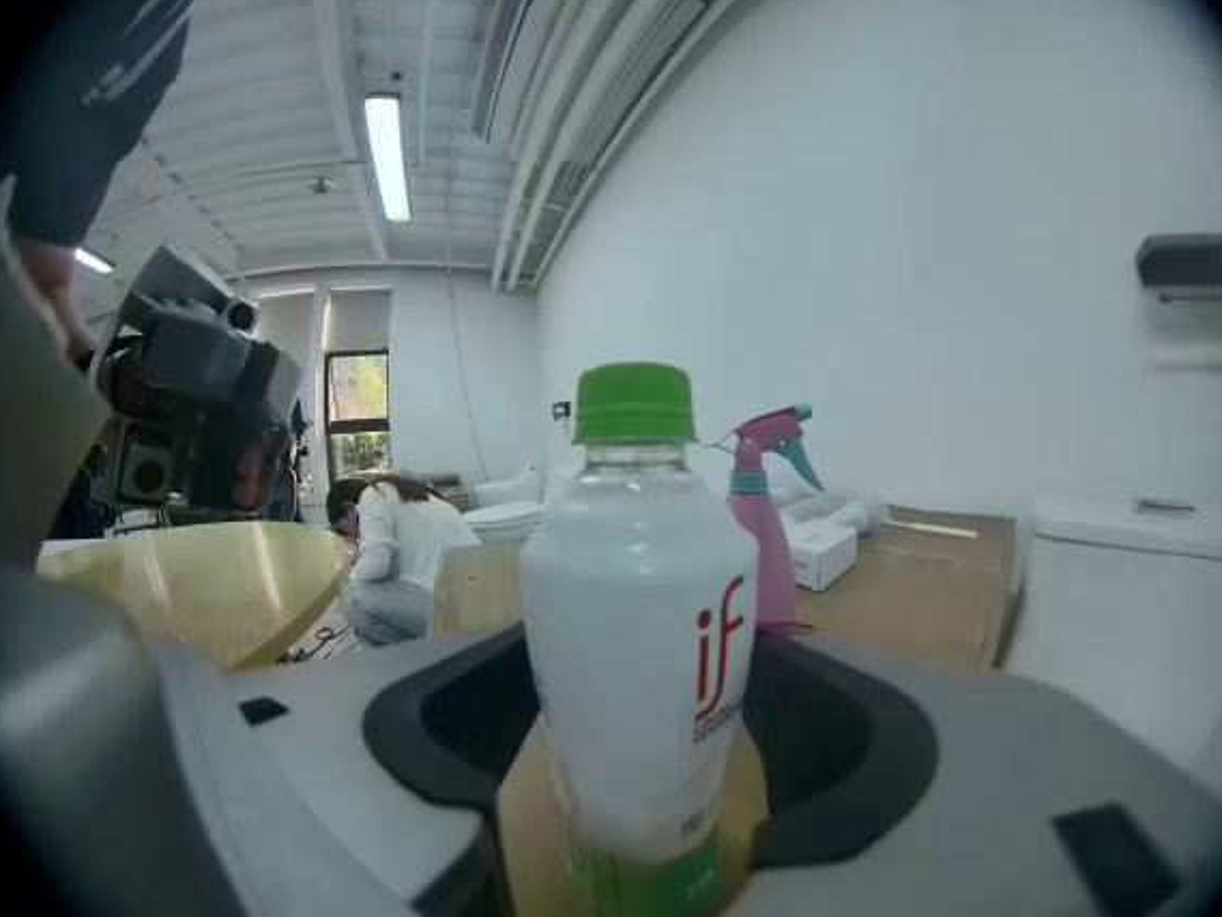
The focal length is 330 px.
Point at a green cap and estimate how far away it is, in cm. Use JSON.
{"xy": [623, 400], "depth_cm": 7.2}
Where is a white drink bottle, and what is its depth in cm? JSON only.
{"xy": [636, 690], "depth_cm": 6.1}
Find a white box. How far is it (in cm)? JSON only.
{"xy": [823, 548], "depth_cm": 30.9}
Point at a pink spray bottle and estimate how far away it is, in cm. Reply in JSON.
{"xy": [776, 430], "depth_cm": 21.7}
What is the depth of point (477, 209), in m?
1.90
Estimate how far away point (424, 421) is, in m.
2.51
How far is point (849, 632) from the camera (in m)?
0.24
